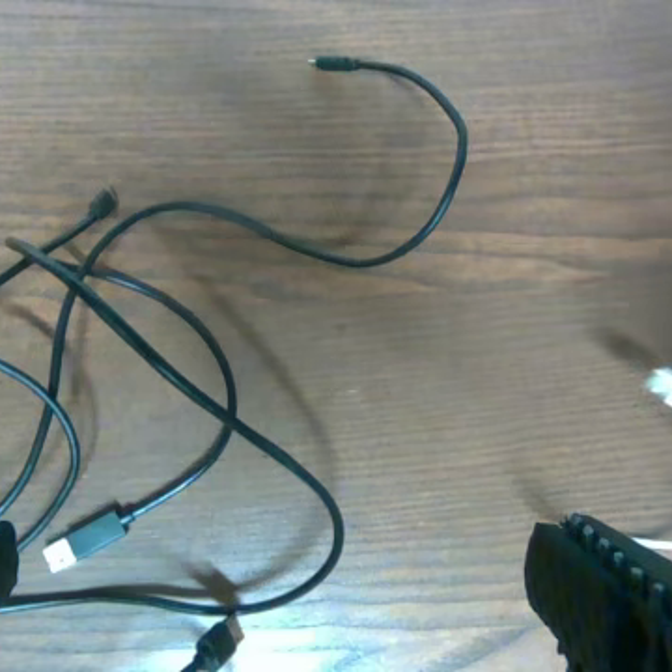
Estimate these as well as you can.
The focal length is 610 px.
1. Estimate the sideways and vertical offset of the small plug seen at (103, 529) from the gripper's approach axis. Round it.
left: 8 cm; down: 14 cm
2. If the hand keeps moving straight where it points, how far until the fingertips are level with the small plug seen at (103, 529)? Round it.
around 15 cm
